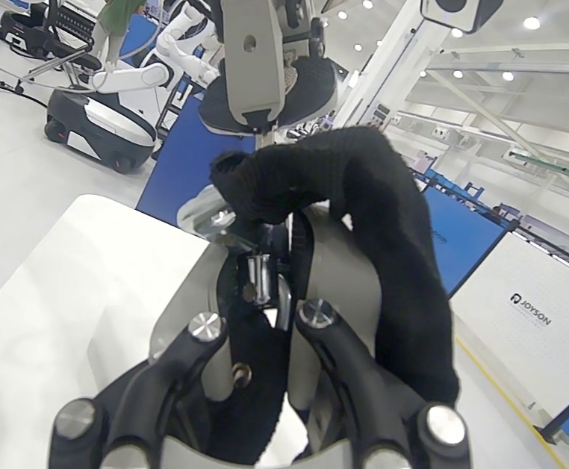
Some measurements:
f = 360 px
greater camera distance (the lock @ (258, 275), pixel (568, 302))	pixel (568, 302)
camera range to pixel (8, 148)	1.944 metres
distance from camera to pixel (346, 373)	0.077 metres
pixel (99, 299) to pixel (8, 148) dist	2.150 metres
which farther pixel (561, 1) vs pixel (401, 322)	pixel (561, 1)
